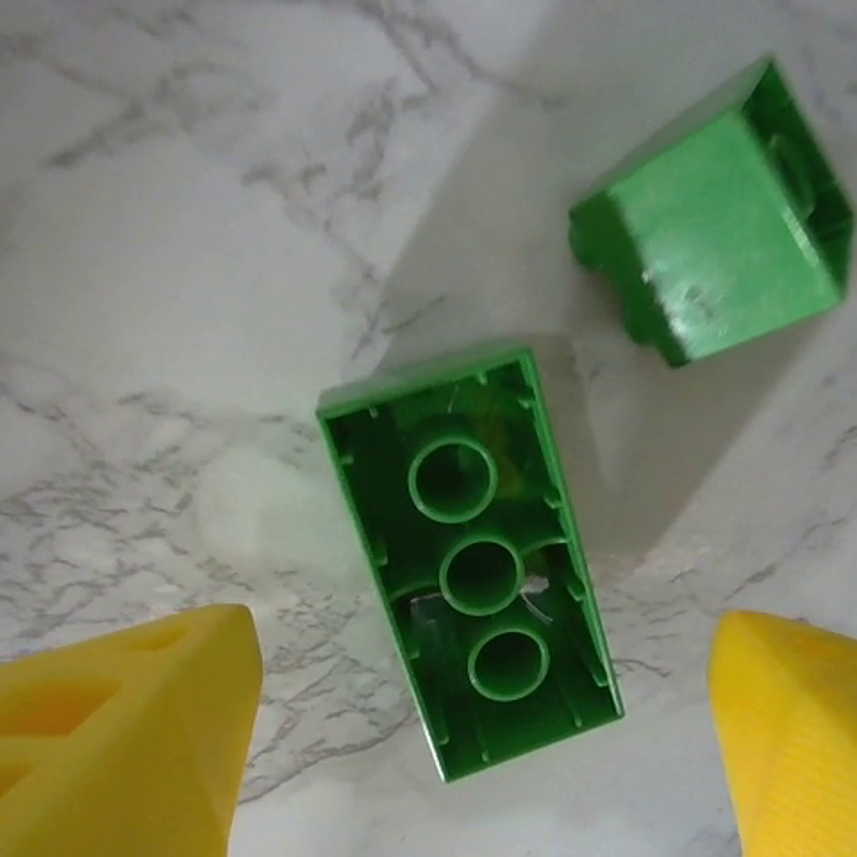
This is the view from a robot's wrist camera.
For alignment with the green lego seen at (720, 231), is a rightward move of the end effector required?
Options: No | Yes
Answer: Yes
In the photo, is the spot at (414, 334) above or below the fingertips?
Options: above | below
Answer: above
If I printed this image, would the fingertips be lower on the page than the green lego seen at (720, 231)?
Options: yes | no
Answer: yes
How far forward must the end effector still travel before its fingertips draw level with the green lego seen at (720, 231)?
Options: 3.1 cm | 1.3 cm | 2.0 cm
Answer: 3.1 cm
